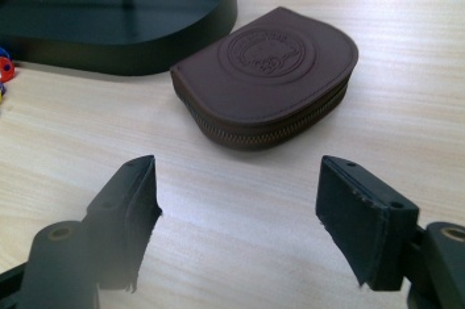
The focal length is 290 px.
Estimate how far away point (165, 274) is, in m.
0.14
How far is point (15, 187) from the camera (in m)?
0.18
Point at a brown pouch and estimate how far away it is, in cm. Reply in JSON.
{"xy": [261, 83], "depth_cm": 16.2}
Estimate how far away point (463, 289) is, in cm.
4.9
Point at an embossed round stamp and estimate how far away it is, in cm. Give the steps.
Pixel: (266, 55)
Edge pixels: (220, 55), (314, 55)
Size in pixels = 314 - 220 = 94 px
Actual size ~ 5.7 cm
Depth = focal length * actual size / size in pixels = 290 * 5.7 / 94 = 17.6 cm
